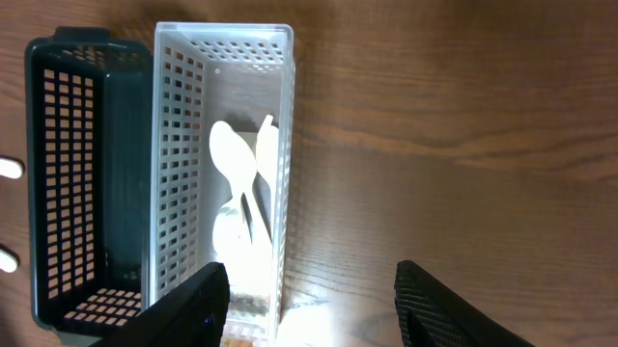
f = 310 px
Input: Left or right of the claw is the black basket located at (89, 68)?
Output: left
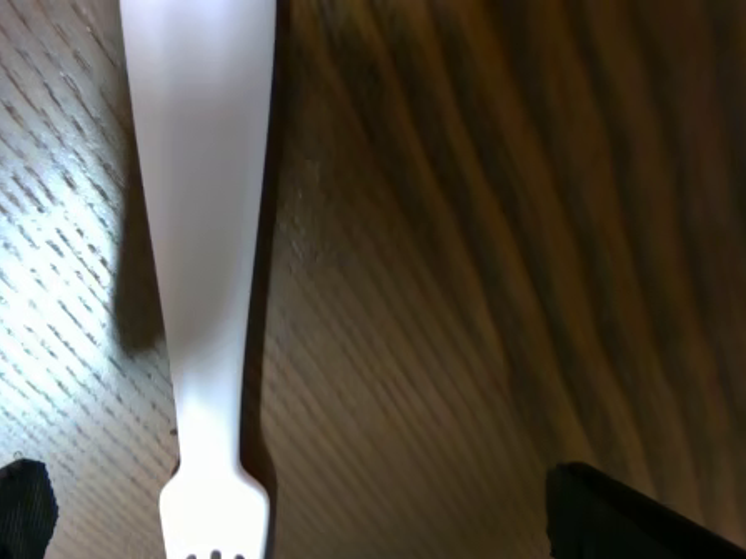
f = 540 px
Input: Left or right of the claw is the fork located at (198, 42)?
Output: left
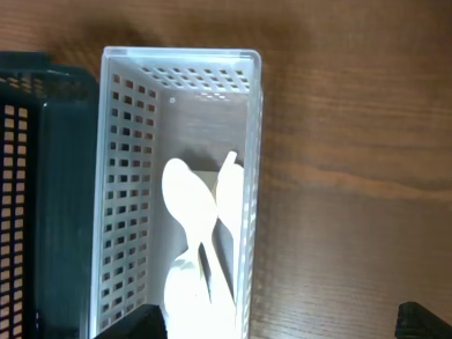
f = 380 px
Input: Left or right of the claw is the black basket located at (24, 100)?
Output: left
